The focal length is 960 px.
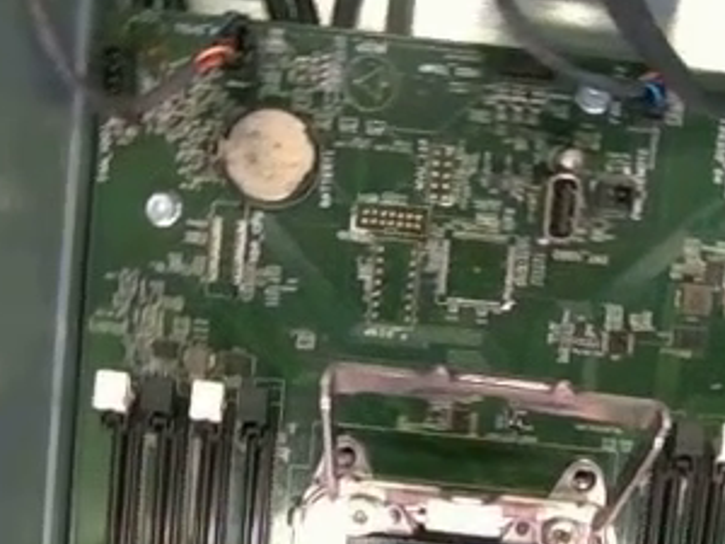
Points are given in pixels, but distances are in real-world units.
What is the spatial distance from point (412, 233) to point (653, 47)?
0.071m

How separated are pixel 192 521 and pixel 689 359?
122mm

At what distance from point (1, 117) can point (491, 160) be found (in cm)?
10.2

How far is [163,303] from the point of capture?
0.226m

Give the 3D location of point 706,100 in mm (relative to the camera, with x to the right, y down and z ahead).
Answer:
(72, -36, 196)

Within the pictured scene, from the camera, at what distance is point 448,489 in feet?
0.714

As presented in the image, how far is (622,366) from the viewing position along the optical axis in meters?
0.218

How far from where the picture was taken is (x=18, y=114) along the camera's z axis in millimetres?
192

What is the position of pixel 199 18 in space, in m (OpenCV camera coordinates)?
(-0.036, -0.057, 0.225)

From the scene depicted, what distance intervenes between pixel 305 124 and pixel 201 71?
0.027m

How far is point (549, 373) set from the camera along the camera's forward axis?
220 millimetres

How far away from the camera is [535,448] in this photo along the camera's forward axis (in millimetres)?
220

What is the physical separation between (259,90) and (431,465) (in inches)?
3.72

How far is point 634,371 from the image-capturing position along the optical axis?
21.8cm

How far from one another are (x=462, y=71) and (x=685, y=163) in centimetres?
5.5

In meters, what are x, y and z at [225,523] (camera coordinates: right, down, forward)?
(-0.031, 0.059, 0.223)

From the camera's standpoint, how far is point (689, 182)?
0.217m

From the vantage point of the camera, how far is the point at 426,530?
21.6 cm
